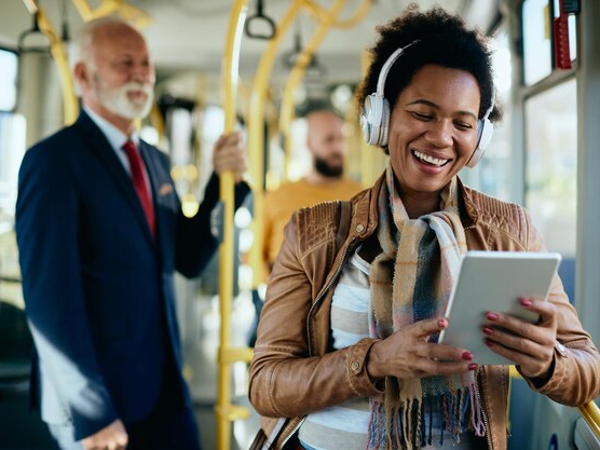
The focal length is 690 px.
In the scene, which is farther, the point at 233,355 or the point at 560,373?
the point at 233,355

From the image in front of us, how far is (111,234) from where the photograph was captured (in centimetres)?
212

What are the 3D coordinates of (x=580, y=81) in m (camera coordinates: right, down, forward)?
(0.77, -0.40, 1.91)

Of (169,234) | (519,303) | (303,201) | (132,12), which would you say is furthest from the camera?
(132,12)

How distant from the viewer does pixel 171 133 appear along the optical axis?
29.1 feet

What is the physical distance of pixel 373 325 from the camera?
135 centimetres

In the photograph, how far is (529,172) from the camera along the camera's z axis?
10.6 feet

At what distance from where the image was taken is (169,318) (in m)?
2.27

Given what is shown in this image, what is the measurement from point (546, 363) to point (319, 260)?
0.48m

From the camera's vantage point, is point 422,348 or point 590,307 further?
point 590,307

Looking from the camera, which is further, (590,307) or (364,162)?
(364,162)

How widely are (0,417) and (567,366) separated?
3287mm

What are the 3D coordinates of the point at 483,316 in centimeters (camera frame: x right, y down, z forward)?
(30, 15, 113)

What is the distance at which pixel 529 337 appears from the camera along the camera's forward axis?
1.16 metres

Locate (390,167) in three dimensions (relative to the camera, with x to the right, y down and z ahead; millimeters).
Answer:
(196, -125, 1501)

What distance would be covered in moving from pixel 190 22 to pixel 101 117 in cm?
390

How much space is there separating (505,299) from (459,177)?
47 cm

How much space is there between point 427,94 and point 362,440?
0.72 meters

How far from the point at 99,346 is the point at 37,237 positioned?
39 centimetres

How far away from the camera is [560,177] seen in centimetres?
345

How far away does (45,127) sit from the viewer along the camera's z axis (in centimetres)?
307

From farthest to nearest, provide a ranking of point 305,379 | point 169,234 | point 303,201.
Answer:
point 303,201, point 169,234, point 305,379

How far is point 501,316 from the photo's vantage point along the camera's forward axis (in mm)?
1137
